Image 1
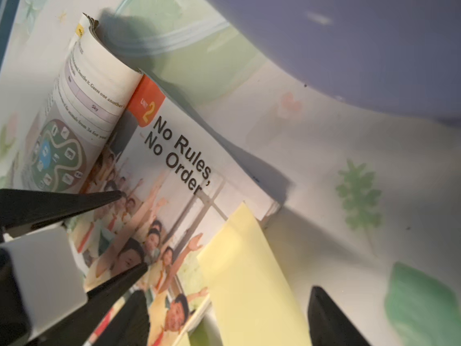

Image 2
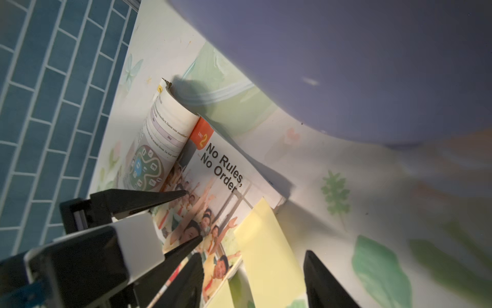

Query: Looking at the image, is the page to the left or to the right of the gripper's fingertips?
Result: left
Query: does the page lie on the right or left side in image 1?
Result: left
